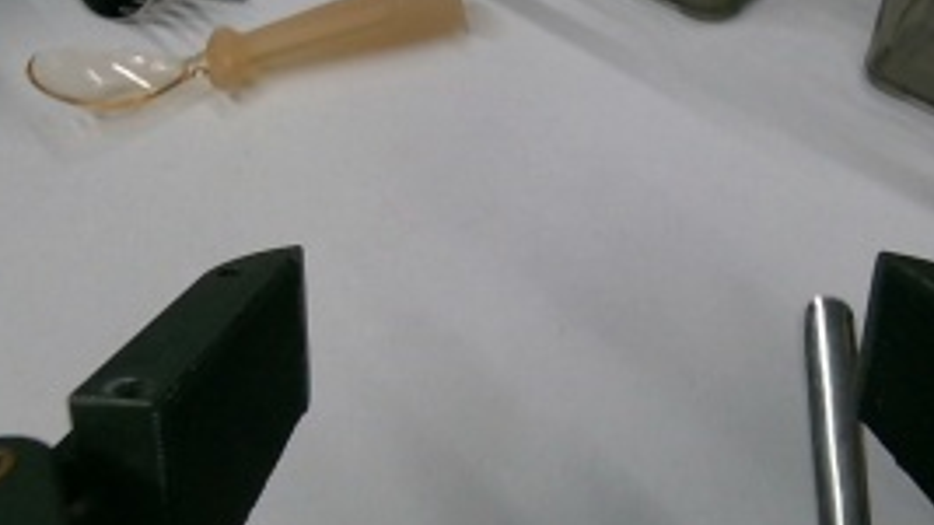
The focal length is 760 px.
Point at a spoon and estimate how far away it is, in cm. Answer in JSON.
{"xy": [407, 12], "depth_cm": 22.6}
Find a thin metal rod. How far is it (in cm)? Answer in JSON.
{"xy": [830, 313], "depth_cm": 15.9}
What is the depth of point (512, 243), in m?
0.18
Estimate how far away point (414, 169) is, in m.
0.20
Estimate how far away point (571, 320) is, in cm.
16.5
